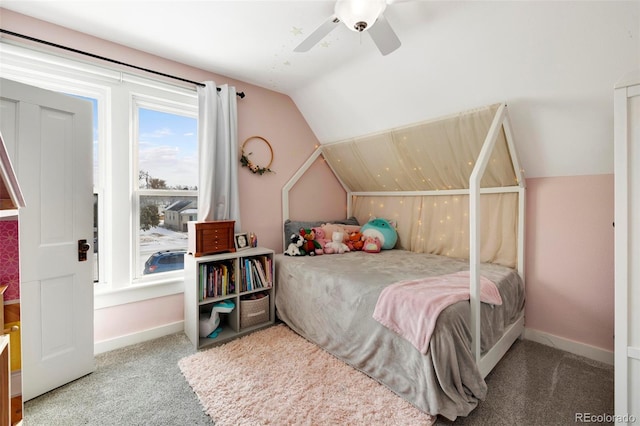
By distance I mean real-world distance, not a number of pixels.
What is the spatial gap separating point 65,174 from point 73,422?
4.73 ft

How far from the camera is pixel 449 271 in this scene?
227cm

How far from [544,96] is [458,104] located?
1.81 feet

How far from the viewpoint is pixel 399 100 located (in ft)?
8.30

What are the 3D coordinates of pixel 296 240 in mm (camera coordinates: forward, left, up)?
(2951, 246, -288)

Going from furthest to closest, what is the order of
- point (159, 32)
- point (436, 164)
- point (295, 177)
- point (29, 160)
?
1. point (295, 177)
2. point (436, 164)
3. point (159, 32)
4. point (29, 160)

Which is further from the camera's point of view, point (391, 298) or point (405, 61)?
point (405, 61)

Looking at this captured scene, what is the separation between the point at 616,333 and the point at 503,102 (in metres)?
1.58

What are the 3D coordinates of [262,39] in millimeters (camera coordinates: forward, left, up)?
(2164, 442, 1332)

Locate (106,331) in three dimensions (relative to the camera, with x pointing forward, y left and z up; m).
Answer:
(2.23, 1.69, -0.94)

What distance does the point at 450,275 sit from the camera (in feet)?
6.98

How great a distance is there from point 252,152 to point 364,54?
1428mm

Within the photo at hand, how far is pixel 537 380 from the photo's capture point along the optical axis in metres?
1.84

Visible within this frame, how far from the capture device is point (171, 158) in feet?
8.70

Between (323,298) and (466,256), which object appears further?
(466,256)

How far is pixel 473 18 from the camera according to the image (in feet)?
5.85

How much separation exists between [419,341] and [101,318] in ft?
7.74

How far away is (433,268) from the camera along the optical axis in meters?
2.36

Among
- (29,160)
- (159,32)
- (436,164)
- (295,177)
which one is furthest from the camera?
(295,177)

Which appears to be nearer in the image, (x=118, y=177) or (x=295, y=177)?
(x=118, y=177)

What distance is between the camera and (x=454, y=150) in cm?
251

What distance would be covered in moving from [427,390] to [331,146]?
2.60 meters

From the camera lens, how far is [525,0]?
1.60 metres
